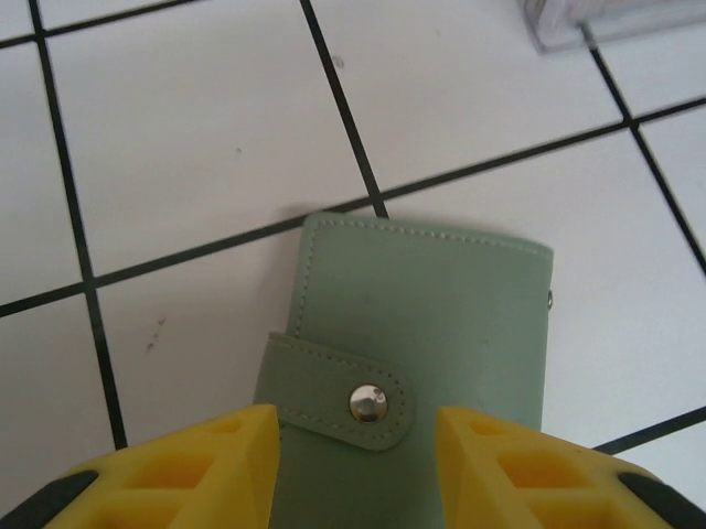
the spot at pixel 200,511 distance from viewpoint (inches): 2.2
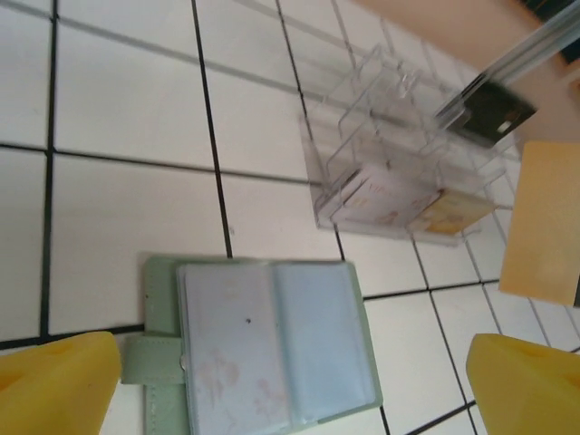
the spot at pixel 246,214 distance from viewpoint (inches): 9.9
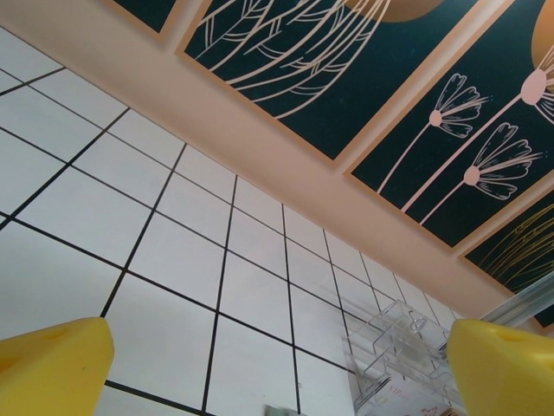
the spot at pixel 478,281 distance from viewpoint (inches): 31.1
